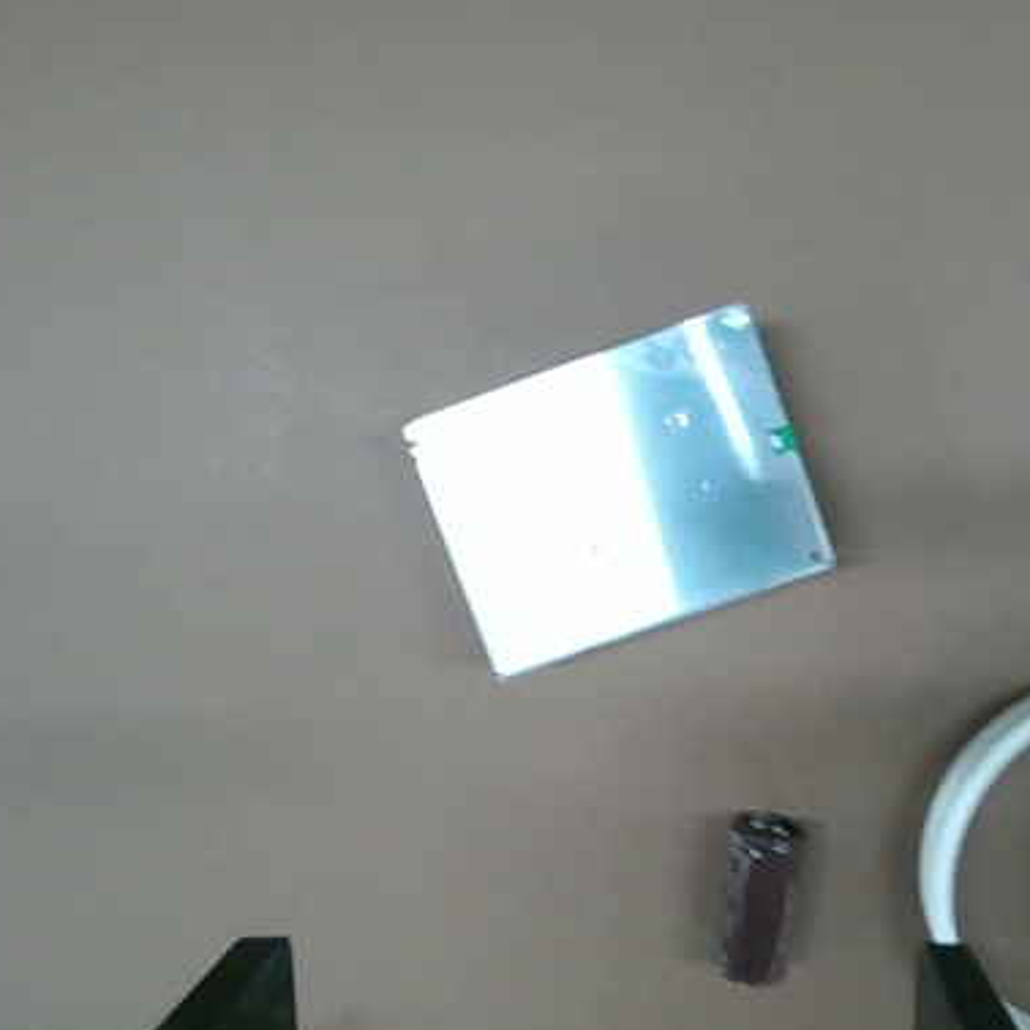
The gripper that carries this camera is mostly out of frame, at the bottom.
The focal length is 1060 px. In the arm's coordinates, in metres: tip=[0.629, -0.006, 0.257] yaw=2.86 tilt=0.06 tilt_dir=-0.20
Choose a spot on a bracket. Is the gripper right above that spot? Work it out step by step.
Bracket: at (960, 805)
Going straight down, the gripper lands at: (685, 693)
Error right in the picture ≈ 0.105 m
Error up in the picture ≈ -0.039 m
Picture right, in the arm's axes = (cos(yaw), sin(yaw)) = (cos(2.86), sin(2.86)) = (-0.961, 0.278)
Picture up, in the arm's axes = (-sin(yaw), cos(yaw)) = (-0.278, -0.961)
Move = error right × picture right + error up × picture up = 0.105 × (-0.961, 0.278) + (-0.039) × (-0.278, -0.961) = (-0.090, 0.067) m
Target = tip + move = (0.629, -0.006) + (-0.090, 0.067) = (0.539, 0.061) m
Distance to move = √((-0.090)² + 0.067²) = 0.112 m
Lined up (within 0.02 m)? 0.112 ≥ 0.02, so no
